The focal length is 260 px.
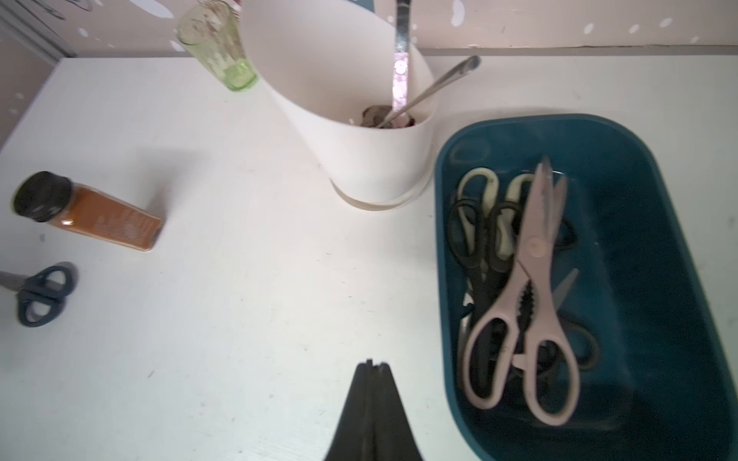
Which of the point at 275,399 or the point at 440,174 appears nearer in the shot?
the point at 440,174

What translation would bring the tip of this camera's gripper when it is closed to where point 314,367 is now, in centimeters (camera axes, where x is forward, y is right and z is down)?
(15.0, -5.2, 7.2)

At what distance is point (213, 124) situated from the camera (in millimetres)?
360

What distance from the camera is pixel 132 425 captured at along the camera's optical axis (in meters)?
0.252

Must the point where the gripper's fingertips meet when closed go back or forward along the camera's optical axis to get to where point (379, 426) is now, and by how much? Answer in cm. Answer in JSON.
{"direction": "back", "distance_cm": 3.1}

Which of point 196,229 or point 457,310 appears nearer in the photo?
point 457,310

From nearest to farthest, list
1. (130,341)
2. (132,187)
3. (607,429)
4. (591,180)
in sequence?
(607,429) → (591,180) → (130,341) → (132,187)

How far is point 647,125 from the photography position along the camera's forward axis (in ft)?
0.902

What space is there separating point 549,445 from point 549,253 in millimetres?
129

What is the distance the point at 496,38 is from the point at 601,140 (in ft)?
0.679

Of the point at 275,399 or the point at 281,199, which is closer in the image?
the point at 275,399

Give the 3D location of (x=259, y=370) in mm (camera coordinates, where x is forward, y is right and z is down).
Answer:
(251, -106, 129)

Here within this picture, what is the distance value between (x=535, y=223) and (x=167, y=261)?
38.9 centimetres

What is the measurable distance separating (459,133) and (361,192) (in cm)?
9.9

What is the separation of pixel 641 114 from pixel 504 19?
0.185 m

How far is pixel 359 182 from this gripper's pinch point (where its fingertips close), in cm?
15.4

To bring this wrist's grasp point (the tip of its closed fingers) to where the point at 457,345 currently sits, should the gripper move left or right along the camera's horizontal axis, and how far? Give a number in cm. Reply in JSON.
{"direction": "right", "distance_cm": 7.9}

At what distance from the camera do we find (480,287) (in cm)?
22.2

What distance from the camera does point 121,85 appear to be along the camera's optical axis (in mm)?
416

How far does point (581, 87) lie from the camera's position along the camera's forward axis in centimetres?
29.9

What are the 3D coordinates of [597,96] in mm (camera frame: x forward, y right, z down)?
(292, 259, -140)

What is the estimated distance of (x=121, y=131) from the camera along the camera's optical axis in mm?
382

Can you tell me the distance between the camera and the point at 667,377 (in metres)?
0.178

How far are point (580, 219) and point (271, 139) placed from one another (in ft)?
1.166

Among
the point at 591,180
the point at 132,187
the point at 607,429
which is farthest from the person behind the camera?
the point at 132,187

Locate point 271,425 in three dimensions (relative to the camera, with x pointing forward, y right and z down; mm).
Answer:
(234, -88, 167)

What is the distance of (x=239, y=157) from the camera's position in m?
0.335
